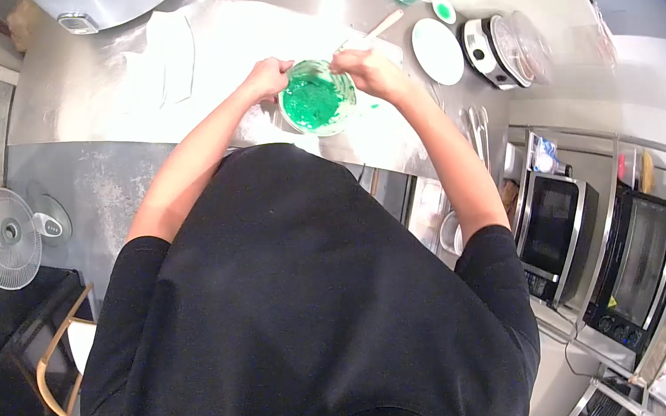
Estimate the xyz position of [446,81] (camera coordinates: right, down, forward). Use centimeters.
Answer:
(32.3, -36.0, 66.8)

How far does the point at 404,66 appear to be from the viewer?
0.638 m

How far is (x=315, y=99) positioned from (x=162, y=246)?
1.377ft

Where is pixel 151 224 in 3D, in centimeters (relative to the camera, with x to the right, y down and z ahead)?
(-18.9, 1.4, 24.0)

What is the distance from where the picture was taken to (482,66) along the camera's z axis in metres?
0.704

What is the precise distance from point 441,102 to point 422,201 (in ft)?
2.441

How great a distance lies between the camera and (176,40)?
0.395 metres

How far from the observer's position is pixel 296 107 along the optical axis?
0.519 metres

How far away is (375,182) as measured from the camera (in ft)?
3.897

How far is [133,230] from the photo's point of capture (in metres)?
0.232

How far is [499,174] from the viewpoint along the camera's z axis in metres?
0.933

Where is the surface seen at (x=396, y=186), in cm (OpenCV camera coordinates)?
(39.1, -13.1, 164.5)

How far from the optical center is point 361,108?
1.944 feet

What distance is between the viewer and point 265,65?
0.374 m

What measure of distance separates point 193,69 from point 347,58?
1.030 ft
